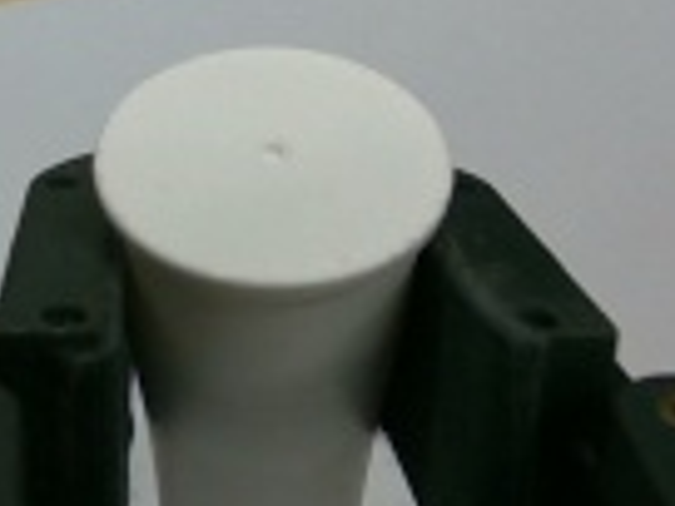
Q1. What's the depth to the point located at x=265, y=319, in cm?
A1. 8.2

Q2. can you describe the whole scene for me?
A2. two dark gripper jaws are on either side of a white object with a smooth flat top and a small dimple in the middle. behind them is a plain, light greyish surface, and the picture is a bit blurry.

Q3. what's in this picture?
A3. a white object with a round flat top is held between two dark gripper jaws over a pale surface.

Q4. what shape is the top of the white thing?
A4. it's round and flat, like a disc.

